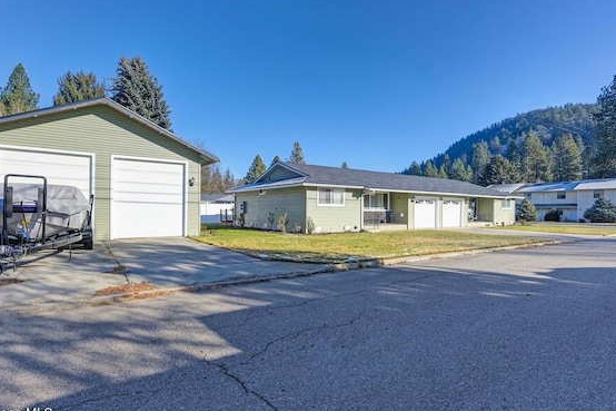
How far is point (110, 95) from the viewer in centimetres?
3184

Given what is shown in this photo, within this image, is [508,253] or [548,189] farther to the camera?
[548,189]

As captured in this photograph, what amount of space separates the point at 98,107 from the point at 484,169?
58.9 meters

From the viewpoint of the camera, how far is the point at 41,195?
694 centimetres

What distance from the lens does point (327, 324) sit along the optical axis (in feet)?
14.5

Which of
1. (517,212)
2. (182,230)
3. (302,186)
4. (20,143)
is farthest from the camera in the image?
(517,212)

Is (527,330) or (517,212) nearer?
(527,330)

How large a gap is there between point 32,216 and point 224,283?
4.47 m

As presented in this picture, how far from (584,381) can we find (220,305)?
4.15 m

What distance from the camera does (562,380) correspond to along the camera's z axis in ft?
10.2

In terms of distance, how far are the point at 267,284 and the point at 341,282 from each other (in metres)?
1.47

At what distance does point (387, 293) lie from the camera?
602cm

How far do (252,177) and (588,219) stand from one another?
44267mm

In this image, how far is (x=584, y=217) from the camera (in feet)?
132

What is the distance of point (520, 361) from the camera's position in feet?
11.4

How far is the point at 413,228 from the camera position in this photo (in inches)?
900

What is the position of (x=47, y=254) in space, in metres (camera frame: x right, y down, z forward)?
(-6.74, 1.26, 8.73)

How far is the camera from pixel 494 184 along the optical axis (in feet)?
183

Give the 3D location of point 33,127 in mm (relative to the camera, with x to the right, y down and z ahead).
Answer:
(-9295, -2636, 11337)

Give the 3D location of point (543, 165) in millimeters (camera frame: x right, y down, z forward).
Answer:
(43225, -7440, 66558)

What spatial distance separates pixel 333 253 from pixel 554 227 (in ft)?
81.4

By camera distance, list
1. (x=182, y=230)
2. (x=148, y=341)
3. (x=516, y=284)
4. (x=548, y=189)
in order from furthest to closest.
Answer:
1. (x=548, y=189)
2. (x=182, y=230)
3. (x=516, y=284)
4. (x=148, y=341)

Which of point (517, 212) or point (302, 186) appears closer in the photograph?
point (302, 186)
